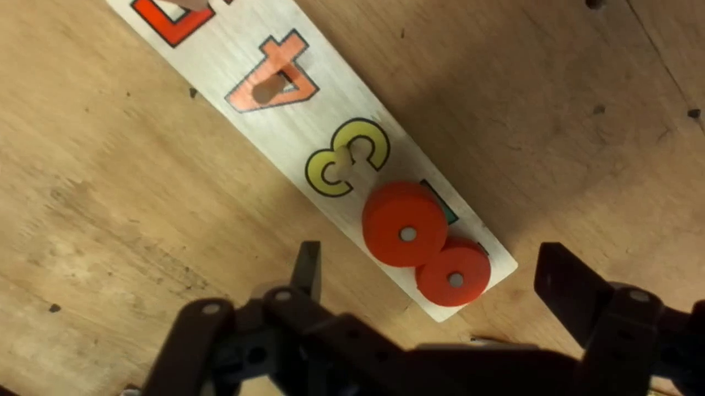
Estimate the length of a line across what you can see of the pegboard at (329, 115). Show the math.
Actual size ≈ 5.5 cm
Edge pixels: (278, 168), (363, 81)
Size in the image = √((363 − 278)² + (168 − 81)²) = 122 px
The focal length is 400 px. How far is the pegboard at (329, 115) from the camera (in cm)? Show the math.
Distance from the camera = focal length × actual size / size in the image = 400 × 5.5 / 122 = 18.0 cm
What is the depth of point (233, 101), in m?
0.173
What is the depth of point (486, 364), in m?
0.090
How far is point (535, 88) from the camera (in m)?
0.182
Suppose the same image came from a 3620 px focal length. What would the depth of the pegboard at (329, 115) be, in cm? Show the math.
Distance from the camera = focal length × actual size / size in the image = 3620 × 5.5 / 122 = 163.2 cm
